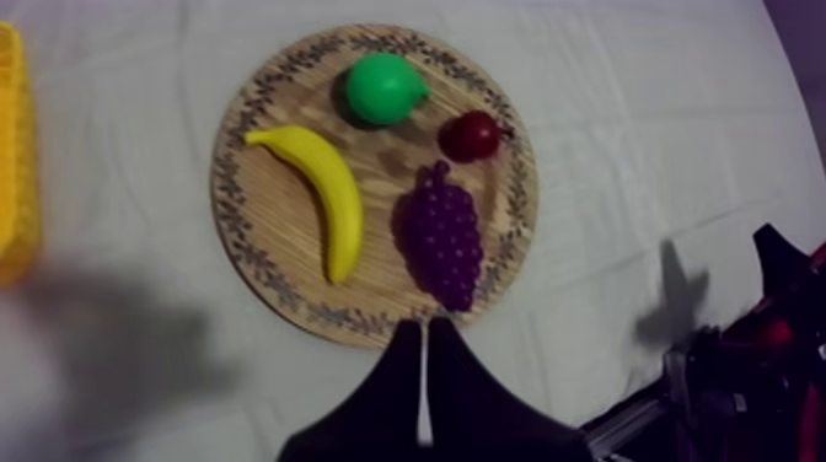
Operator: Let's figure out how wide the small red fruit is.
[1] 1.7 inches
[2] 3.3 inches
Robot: [1]
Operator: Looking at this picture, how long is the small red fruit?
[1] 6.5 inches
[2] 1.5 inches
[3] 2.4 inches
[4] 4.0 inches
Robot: [3]
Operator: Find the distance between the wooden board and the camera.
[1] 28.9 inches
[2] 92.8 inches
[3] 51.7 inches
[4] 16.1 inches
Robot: [4]
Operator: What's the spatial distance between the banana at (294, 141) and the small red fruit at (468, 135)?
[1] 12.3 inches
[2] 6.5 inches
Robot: [2]
